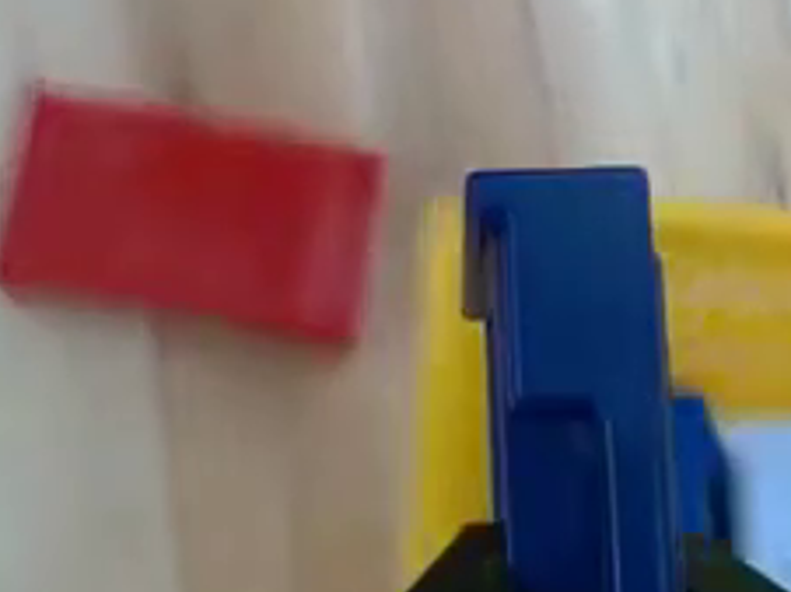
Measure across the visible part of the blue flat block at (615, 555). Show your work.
True size ≈ 1.4 cm
Opposite edges: (510, 563), (681, 551)
Size in pixels = √((681 - 510)² + (563 - 551)²) = 171 px
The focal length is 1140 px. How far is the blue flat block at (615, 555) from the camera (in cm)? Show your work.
Depth = focal length × true size / size in pixels = 1140 × 1.4 / 171 = 9.3 cm
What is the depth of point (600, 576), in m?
0.09
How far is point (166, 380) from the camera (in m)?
0.20
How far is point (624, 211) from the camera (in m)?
0.10
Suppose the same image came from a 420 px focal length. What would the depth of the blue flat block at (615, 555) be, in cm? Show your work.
Depth = focal length × true size / size in pixels = 420 × 1.4 / 171 = 3.4 cm
